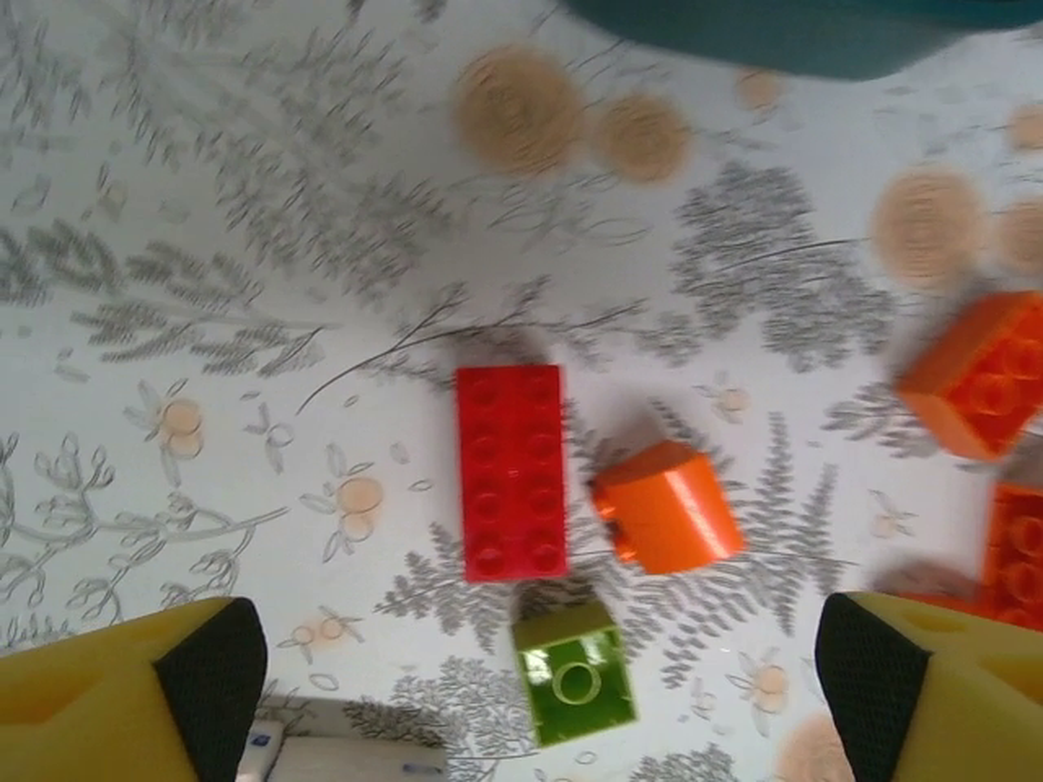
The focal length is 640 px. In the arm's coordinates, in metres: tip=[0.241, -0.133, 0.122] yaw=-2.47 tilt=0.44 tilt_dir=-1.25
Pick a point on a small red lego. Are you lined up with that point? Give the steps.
Small red lego: pixel (509, 406)
Where the gripper would land: (487, 502)
Gap right in the image ~ 0.006 m
Gap up in the image ~ 0.027 m
Image right, in the arm's axes = (cos(yaw), sin(yaw)) = (cos(-2.47), sin(-2.47)) = (-0.783, -0.622)
Image up, in the arm's axes = (-sin(yaw), cos(yaw)) = (0.622, -0.783)
Move = gap right * image right + gap up * image up = 0.006 * (-0.783, -0.622) + 0.027 * (0.622, -0.783) = (0.012, -0.025) m
New position = tip + move = (0.241, -0.133) + (0.012, -0.025) = (0.253, -0.158) m
Distance to move = sqrt(0.012**2 + (-0.025)**2) = 0.028 m
Lined up (within 0.02 m)? 0.028 >= 0.02, so no
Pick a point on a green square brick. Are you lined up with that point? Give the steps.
Green square brick: pixel (571, 650)
Where the gripper would land: (487, 502)
Gap right in the image ~ 0.025 m
Gap up in the image ~ -0.046 m
Image right, in the arm's axes = (cos(yaw), sin(yaw)) = (cos(-2.47), sin(-2.47)) = (-0.783, -0.622)
Image up, in the arm's axes = (-sin(yaw), cos(yaw)) = (0.622, -0.783)
Move = gap right * image right + gap up * image up = 0.025 * (-0.783, -0.622) + (-0.046) * (0.622, -0.783) = (-0.048, 0.020) m
New position = tip + move = (0.241, -0.133) + (-0.048, 0.020) = (0.193, -0.113) m
Distance to move = sqrt((-0.048)**2 + 0.020**2) = 0.052 m
Lined up (within 0.02 m)? 0.052 >= 0.02, so no
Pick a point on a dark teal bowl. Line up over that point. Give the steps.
Dark teal bowl: pixel (838, 39)
Where the gripper would land: (487, 502)
Gap right in the image ~ 0.093 m
Gap up in the image ~ 0.124 m
Image right, in the arm's axes = (cos(yaw), sin(yaw)) = (cos(-2.47), sin(-2.47)) = (-0.783, -0.622)
Image up, in the arm's axes = (-sin(yaw), cos(yaw)) = (0.622, -0.783)
Move = gap right * image right + gap up * image up = 0.093 * (-0.783, -0.622) + 0.124 * (0.622, -0.783) = (0.004, -0.155) m
New position = tip + move = (0.241, -0.133) + (0.004, -0.155) = (0.245, -0.288) m
Distance to move = sqrt(0.004**2 + (-0.155)**2) = 0.155 m
Lined up already (within 0.02 m)? 0.155 >= 0.02, so no
